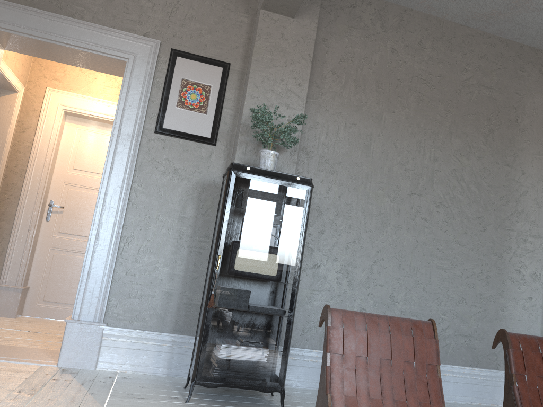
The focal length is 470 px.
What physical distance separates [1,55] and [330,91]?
2.56 meters

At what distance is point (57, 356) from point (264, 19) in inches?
114

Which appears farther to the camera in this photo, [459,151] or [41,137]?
[41,137]

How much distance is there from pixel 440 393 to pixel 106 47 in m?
3.13

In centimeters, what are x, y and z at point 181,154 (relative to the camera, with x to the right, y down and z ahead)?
(-82, -37, 351)

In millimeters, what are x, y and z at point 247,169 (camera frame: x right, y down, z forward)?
(-280, -215, 2993)

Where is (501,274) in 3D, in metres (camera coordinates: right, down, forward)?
(1.85, 0.62, 4.13)

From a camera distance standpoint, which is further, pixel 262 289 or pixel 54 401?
pixel 262 289

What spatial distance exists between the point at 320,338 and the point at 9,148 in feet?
12.2

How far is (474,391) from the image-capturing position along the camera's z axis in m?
3.91

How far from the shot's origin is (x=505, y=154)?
4.28 metres

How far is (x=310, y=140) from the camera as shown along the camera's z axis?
379 cm

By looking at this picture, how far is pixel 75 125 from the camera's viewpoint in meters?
5.19

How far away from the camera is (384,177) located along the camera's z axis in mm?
3931

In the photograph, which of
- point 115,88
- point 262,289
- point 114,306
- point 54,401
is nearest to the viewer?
point 54,401

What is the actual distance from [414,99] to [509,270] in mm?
1722

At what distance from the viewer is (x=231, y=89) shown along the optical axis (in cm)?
367

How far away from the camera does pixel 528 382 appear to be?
6.66ft

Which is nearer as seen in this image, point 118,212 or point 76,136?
point 118,212

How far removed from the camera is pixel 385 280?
3.83 metres

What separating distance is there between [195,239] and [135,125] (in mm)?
938

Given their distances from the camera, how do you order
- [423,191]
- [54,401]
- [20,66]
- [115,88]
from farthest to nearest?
[115,88] → [20,66] → [423,191] → [54,401]

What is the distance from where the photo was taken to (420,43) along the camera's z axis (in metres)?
4.17
